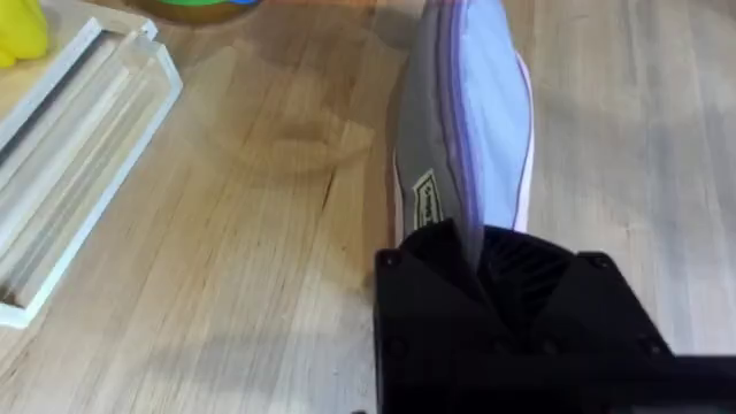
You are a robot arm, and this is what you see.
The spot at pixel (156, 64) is 33 mm above the tabletop.
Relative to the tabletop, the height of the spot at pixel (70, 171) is 19 mm.
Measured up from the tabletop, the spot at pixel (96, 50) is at 47 mm.
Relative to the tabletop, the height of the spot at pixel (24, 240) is 15 mm.
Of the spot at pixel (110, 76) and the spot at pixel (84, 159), the spot at pixel (84, 159) is lower.
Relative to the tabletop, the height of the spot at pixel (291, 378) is 0 mm.
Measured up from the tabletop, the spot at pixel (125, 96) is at 23 mm.
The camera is 260 mm above the tabletop.
